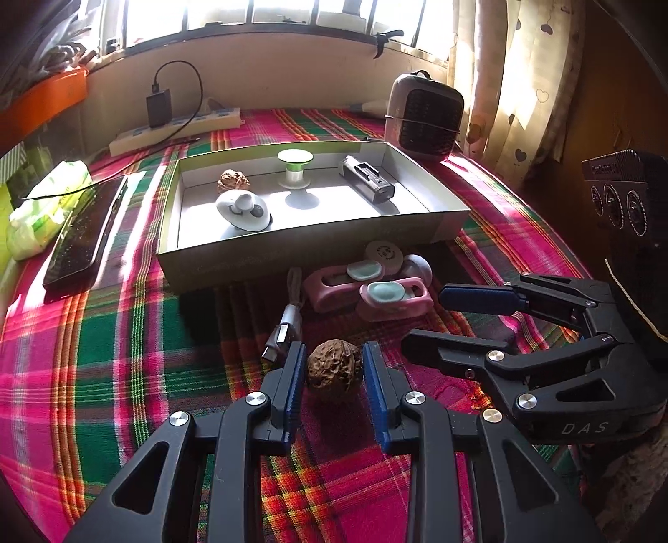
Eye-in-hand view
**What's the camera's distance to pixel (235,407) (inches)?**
2.8 in

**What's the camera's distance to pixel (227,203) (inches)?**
6.9 in

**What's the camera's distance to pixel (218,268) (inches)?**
5.6 in

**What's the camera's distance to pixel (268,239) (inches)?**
5.6 in

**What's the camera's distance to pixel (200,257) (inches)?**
5.1 in

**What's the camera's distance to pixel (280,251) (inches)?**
6.0 in

